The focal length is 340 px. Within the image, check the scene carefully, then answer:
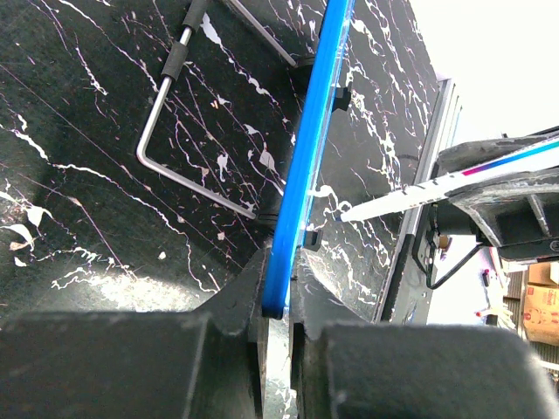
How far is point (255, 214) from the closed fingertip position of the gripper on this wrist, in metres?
0.136

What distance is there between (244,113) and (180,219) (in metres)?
0.103

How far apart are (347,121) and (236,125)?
6.63 inches

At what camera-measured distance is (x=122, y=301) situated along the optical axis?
20.2 centimetres

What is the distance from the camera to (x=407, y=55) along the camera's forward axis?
0.527 meters

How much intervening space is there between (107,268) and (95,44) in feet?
0.424

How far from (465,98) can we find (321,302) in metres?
0.788

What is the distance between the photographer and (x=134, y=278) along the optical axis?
0.207 m

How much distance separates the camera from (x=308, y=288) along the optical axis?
0.102m

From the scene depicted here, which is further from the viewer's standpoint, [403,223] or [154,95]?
[403,223]

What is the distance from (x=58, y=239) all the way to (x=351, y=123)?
0.320 metres

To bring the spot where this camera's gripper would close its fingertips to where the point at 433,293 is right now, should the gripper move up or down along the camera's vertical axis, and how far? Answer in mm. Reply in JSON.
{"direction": "down", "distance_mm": 119}

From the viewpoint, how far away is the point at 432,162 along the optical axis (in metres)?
0.577

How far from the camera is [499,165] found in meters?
0.135

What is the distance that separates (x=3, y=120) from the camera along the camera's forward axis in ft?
0.534

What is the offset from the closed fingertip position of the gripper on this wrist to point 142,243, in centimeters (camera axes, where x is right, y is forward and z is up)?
(-8.4, 6.3, 0.0)

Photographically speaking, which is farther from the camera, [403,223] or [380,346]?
[403,223]

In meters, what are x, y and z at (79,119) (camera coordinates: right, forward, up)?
(-0.112, 0.187, 0.052)

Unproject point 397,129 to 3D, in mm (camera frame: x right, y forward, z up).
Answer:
(170, 492, 120)

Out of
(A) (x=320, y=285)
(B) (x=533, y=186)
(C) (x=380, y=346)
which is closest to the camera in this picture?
(C) (x=380, y=346)

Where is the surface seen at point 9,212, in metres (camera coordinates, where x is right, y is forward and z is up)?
(-0.132, 0.163, 0.000)

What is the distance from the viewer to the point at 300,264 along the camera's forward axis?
127mm

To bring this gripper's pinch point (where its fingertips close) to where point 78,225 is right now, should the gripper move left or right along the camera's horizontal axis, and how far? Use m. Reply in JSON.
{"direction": "left", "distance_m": 0.109}

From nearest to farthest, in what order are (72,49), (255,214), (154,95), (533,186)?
(533,186) → (72,49) → (154,95) → (255,214)

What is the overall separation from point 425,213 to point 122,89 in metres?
0.467

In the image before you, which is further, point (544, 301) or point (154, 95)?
point (544, 301)

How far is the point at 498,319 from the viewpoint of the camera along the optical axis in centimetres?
92.5
